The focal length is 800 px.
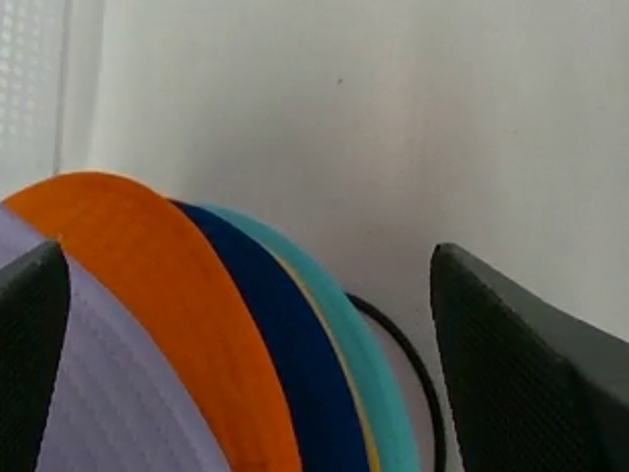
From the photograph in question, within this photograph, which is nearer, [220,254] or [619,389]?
[619,389]

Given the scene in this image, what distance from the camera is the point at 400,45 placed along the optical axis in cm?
40.1

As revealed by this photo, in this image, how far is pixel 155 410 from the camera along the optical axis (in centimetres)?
21.8

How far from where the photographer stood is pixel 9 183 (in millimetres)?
523

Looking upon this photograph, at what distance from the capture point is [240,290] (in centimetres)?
25.3

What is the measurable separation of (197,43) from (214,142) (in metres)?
0.067

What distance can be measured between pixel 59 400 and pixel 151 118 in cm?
32.9

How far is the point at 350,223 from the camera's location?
1.363 feet

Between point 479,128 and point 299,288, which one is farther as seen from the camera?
point 479,128

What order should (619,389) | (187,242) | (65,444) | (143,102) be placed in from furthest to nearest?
1. (143,102)
2. (187,242)
3. (65,444)
4. (619,389)

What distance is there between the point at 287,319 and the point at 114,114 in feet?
1.090

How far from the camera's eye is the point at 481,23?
0.374 meters

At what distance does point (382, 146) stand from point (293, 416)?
19.5cm

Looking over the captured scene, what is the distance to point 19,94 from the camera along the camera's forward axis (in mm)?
529

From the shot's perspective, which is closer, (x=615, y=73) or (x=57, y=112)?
(x=615, y=73)

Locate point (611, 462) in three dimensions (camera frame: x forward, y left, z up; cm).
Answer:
(7.9, -2.8, -2.1)

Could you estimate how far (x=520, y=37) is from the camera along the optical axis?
14.27 inches

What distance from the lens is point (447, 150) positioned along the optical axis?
38.3 cm

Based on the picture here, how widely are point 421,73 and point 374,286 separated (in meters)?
0.109

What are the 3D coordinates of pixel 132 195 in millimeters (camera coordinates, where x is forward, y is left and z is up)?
(271, 63, 14)

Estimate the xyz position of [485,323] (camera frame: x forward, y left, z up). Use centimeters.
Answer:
(11.9, -2.5, -1.3)

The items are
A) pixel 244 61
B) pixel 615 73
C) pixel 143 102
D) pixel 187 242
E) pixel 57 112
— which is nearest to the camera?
pixel 187 242

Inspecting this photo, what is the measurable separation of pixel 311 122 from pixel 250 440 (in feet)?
0.793
